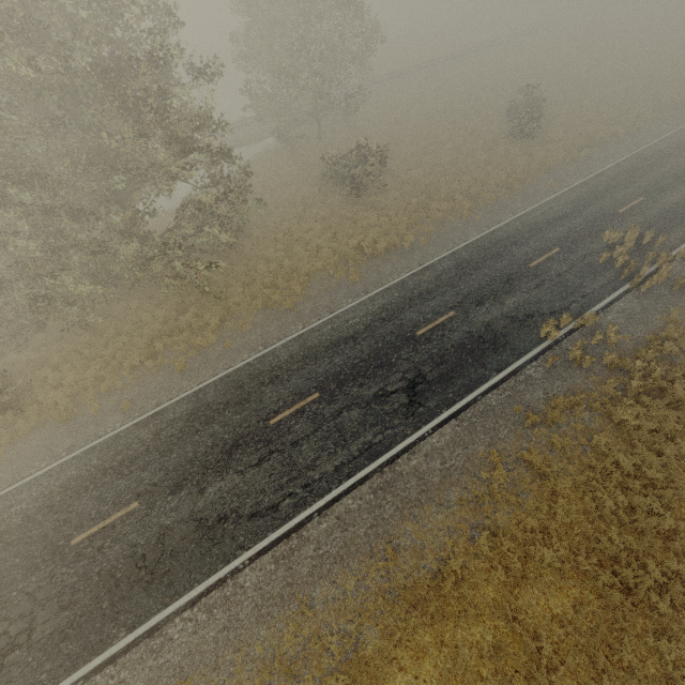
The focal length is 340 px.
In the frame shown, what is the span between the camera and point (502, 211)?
21391 millimetres

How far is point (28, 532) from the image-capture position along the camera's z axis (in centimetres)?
1181

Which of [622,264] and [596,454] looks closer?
[596,454]

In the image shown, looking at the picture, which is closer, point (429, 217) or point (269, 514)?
point (269, 514)

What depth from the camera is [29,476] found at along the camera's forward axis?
13.3 m

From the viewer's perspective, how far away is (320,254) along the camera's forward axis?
67.1 feet

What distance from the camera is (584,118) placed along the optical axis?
1103 inches

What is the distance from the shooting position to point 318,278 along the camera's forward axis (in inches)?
760

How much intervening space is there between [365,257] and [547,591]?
16050 millimetres

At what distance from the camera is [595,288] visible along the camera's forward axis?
16031mm

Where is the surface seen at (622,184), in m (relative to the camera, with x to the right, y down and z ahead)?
(17.35, -9.79, 21.23)

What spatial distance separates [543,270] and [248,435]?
15.9 m

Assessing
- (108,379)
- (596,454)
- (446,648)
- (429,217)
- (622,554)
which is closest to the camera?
(446,648)

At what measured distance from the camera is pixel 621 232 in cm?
1738

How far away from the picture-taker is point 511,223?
66.2 feet

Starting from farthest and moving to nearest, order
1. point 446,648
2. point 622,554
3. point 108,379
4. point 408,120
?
point 408,120, point 108,379, point 622,554, point 446,648

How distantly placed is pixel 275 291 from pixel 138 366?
302 inches

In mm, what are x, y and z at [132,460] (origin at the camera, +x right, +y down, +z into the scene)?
(-8055, 4530, 13117)

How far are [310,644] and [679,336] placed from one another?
56.7ft

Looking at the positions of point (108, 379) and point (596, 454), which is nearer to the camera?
point (596, 454)
